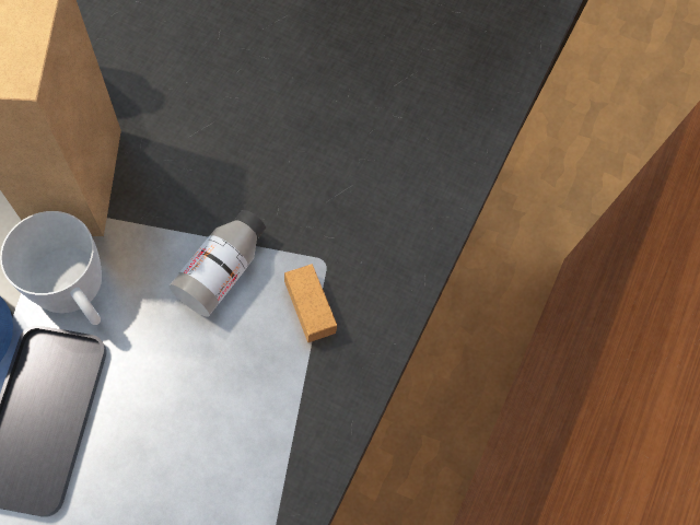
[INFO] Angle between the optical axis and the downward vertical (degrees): 24 degrees
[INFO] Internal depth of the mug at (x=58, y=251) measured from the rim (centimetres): 7 centimeters
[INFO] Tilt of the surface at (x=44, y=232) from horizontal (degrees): 85 degrees
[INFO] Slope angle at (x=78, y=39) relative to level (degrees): 90 degrees
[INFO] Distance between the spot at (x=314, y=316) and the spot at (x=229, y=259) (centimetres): 10 centimeters
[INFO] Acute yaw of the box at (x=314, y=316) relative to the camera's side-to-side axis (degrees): 68 degrees
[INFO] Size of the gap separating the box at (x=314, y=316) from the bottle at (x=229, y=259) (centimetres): 3 centimeters
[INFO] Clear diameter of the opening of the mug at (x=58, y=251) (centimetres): 8 centimeters
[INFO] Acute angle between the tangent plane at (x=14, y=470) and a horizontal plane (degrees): 0 degrees
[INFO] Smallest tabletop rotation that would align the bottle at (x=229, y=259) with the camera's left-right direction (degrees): 57 degrees
